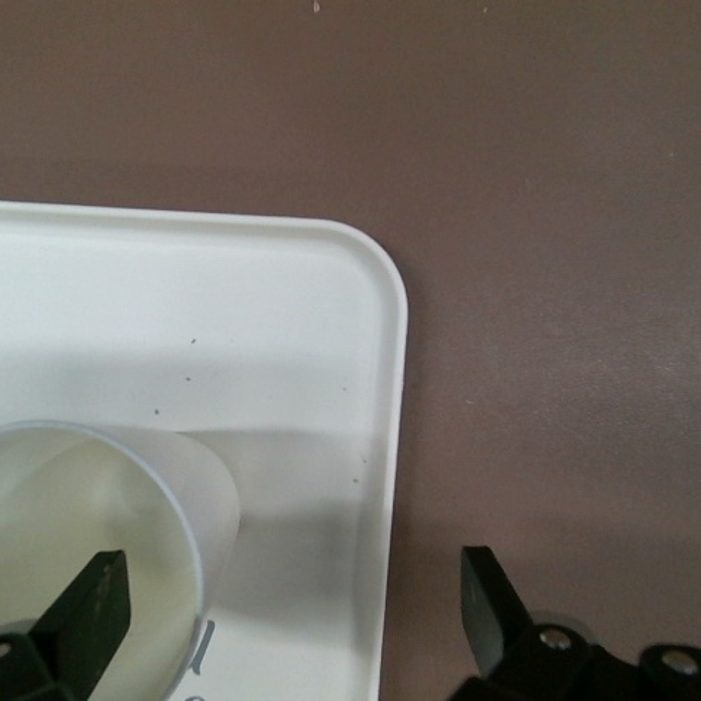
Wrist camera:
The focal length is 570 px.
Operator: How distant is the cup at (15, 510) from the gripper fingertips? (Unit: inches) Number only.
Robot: 3.4
